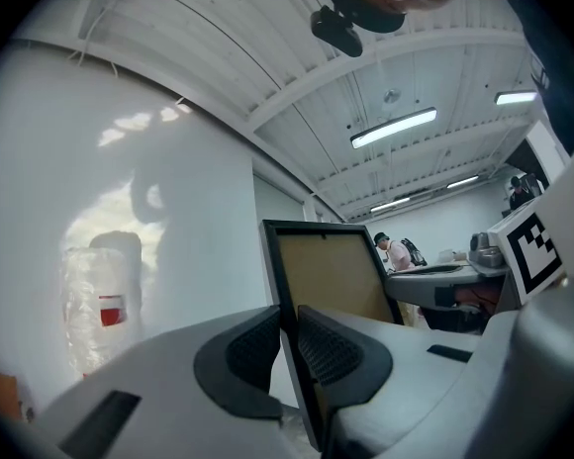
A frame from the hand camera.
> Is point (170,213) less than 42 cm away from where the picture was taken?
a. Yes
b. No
b
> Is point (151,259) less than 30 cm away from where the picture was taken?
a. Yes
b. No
b
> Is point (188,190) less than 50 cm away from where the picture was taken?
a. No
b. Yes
a
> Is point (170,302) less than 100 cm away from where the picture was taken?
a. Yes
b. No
a
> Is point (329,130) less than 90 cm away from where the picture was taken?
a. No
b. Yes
a
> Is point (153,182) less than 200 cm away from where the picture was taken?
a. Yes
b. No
a
